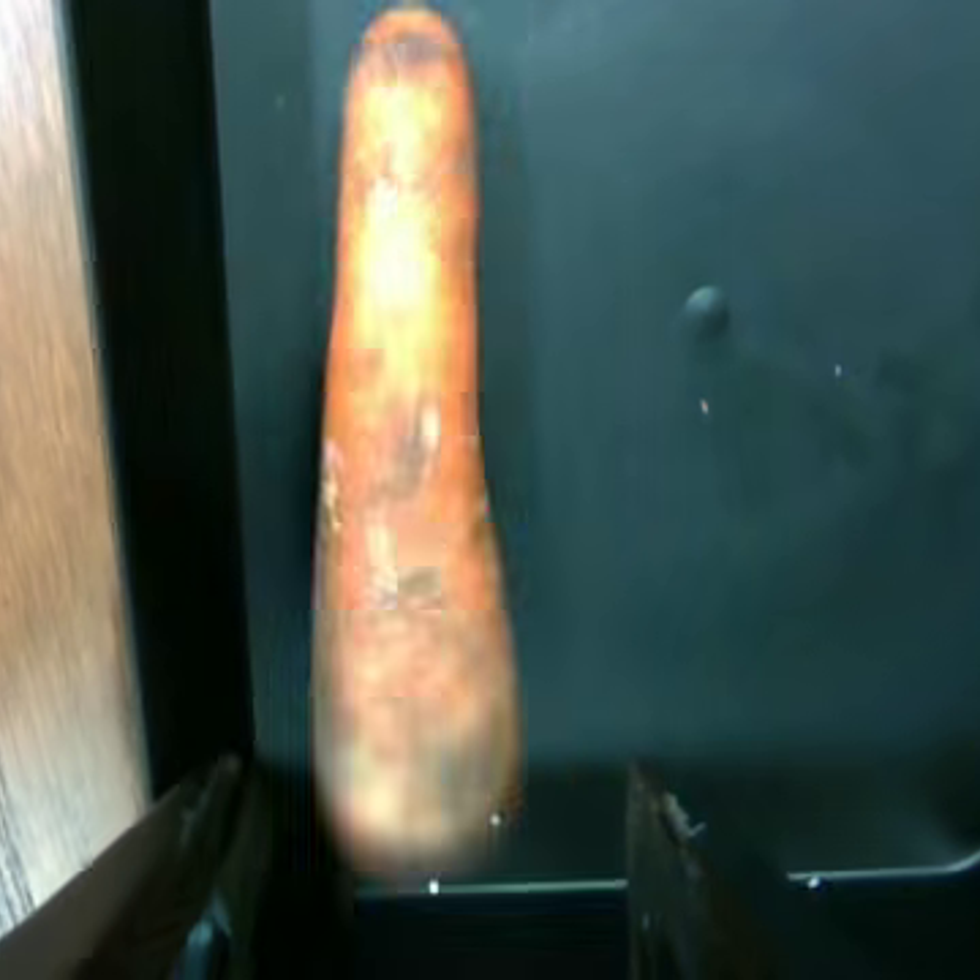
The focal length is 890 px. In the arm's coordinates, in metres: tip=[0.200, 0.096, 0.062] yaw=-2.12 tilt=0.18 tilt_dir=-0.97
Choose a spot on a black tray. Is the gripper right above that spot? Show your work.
Black tray: pixel (877, 409)
Spot straight below the gripper: (409, 560)
Error right in the image: about 0.087 m
Error up in the image: about 0.029 m
Image right, in the arm's axes = (cos(yaw), sin(yaw)) = (cos(-2.12), sin(-2.12)) = (-0.522, -0.853)
Image up, in the arm's axes = (-sin(yaw), cos(yaw)) = (0.853, -0.522)
Move = error right * image right + error up * image up = 0.087 * (-0.522, -0.853) + 0.029 * (0.853, -0.522) = (-0.021, -0.089) m
Goal = tip + move = (0.200, 0.096) + (-0.021, -0.089) = (0.179, 0.007) m
Length of the move = sqrt((-0.021)^2 + (-0.089)^2) = 0.091 m
Lined up (within 0.02 m)? 0.091 >= 0.02, so no
